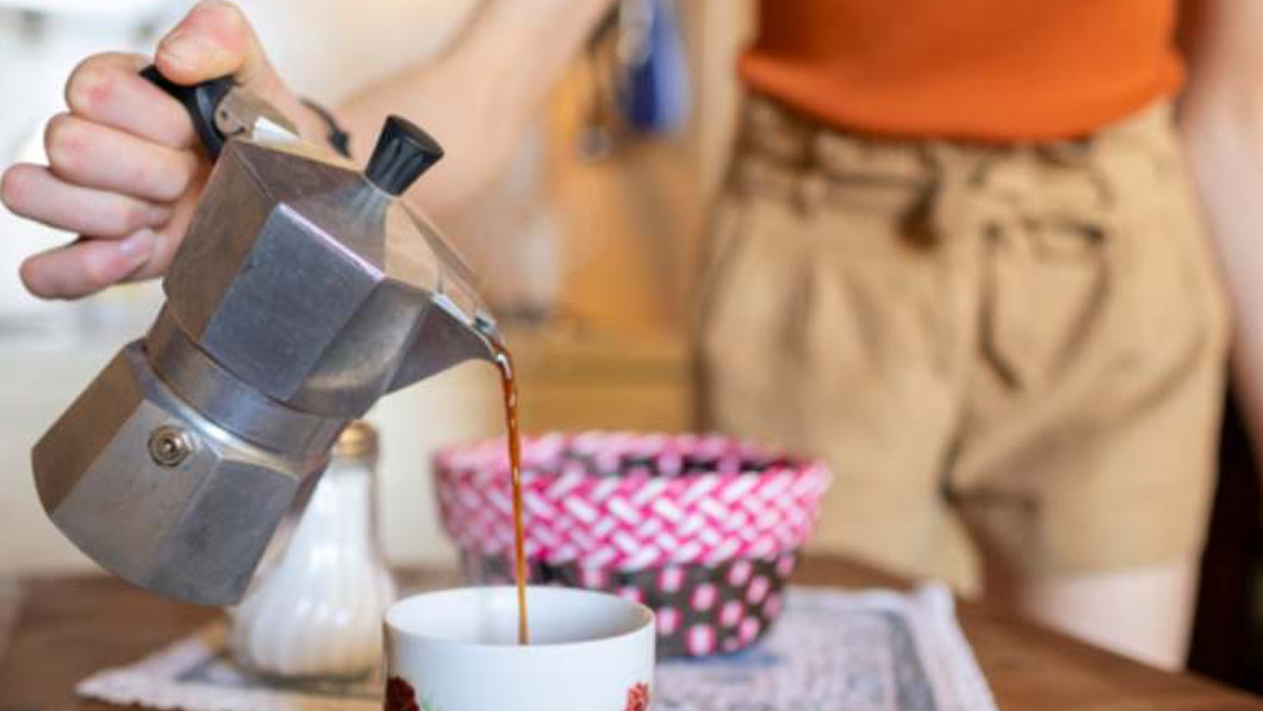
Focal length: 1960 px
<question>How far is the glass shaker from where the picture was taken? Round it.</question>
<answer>approximately 31 inches</answer>
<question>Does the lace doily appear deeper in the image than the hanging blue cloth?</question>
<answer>no</answer>
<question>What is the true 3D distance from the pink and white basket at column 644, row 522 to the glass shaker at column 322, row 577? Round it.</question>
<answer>approximately 5 inches</answer>
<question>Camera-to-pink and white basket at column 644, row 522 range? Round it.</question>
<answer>approximately 31 inches</answer>
